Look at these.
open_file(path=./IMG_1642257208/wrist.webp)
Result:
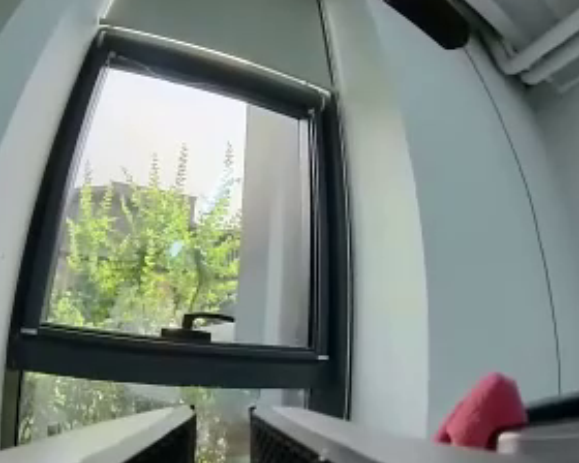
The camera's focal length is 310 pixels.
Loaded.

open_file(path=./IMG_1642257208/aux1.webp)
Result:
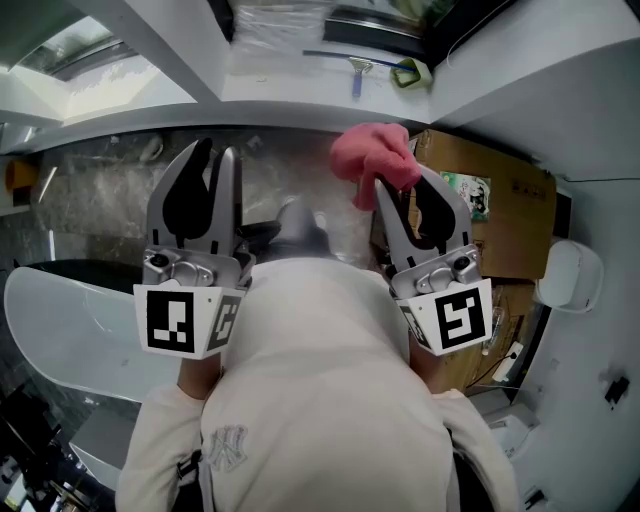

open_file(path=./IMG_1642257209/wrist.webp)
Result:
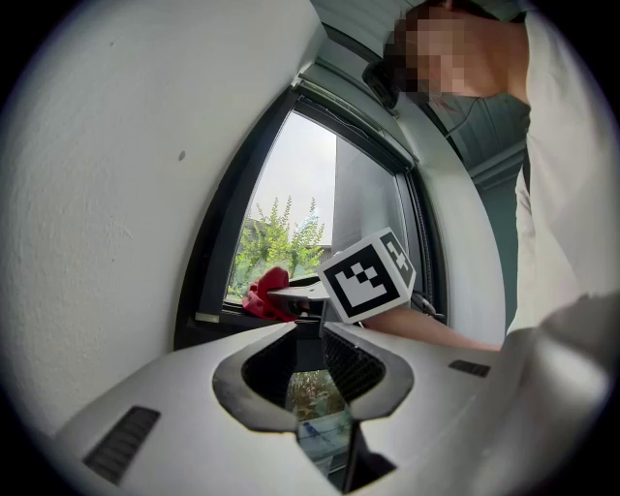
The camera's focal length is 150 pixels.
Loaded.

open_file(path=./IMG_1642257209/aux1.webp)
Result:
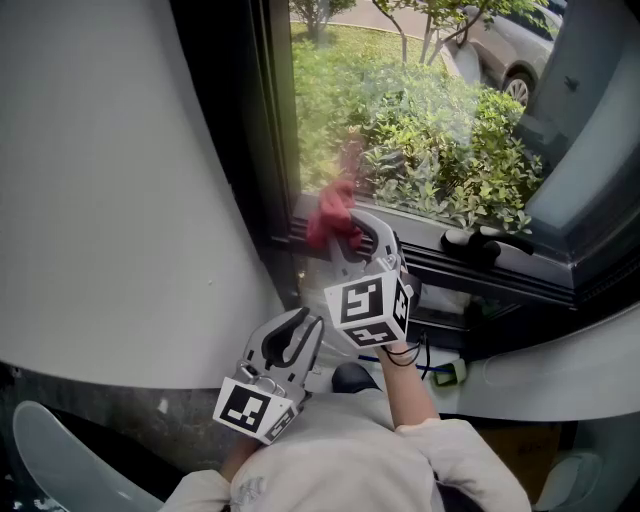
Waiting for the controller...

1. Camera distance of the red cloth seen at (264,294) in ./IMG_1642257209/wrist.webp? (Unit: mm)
I'd say 221 millimetres.
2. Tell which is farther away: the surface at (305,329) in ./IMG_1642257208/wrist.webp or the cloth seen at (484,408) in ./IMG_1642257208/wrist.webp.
The surface at (305,329) in ./IMG_1642257208/wrist.webp, by depth.
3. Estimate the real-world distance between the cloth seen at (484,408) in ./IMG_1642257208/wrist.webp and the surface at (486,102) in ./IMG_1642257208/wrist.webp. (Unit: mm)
approx 1328 millimetres
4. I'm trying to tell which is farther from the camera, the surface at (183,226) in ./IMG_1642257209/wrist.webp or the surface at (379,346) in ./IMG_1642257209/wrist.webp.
It's the surface at (183,226) in ./IMG_1642257209/wrist.webp.
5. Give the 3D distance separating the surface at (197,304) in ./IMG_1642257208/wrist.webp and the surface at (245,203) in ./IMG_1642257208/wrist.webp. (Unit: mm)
335 millimetres or so.
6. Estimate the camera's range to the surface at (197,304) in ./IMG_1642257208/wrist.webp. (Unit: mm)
763 millimetres or so.
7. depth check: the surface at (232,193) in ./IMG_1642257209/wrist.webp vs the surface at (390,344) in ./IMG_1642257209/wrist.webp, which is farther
My answer is the surface at (232,193) in ./IMG_1642257209/wrist.webp.
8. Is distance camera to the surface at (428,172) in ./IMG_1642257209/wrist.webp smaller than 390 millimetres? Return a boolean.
false
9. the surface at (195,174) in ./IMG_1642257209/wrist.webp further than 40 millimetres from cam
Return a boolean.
true
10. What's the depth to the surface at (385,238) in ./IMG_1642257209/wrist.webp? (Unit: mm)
That's 122 millimetres.
